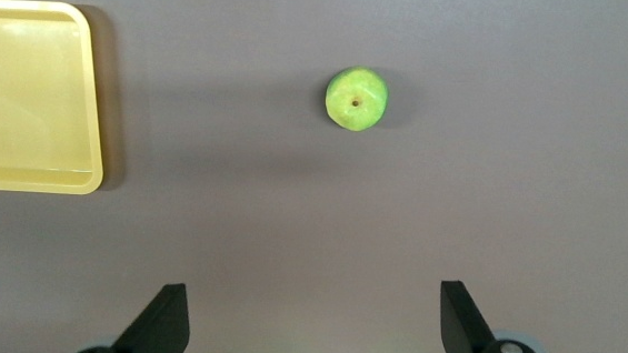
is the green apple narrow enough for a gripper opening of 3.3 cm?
Nope
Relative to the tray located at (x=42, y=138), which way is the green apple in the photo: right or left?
Right
